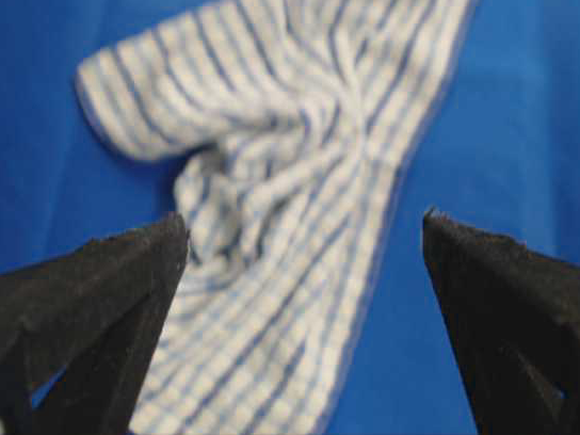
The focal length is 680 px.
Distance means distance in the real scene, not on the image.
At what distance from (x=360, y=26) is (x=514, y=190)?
139mm

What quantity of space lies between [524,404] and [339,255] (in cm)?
24.8

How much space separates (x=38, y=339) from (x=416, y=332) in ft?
0.95

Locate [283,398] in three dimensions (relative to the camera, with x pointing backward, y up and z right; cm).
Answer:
(-34.0, -9.0, -0.3)

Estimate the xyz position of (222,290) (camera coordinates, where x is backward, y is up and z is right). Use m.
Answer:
(-0.361, -0.039, -0.036)

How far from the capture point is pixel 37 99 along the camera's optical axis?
1.391ft

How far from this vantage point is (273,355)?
348mm

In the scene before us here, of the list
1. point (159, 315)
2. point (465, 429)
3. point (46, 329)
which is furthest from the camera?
point (465, 429)

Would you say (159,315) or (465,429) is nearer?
(159,315)

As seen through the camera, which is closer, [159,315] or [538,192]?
[159,315]

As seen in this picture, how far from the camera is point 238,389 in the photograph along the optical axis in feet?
1.12

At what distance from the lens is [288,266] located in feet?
1.20

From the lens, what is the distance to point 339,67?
0.41m

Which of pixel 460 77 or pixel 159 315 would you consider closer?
pixel 159 315

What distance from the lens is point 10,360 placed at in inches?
3.56

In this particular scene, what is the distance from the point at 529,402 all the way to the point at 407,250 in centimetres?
25.8

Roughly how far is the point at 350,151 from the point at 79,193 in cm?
15.9

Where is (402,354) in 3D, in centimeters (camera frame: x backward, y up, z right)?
(-35.5, -7.2, 5.9)

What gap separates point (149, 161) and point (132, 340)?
0.899 feet

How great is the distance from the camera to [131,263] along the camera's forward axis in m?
0.13

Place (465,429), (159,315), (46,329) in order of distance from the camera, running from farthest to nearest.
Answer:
(465,429)
(159,315)
(46,329)

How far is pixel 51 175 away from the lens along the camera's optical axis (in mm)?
399

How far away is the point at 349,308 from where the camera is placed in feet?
1.19
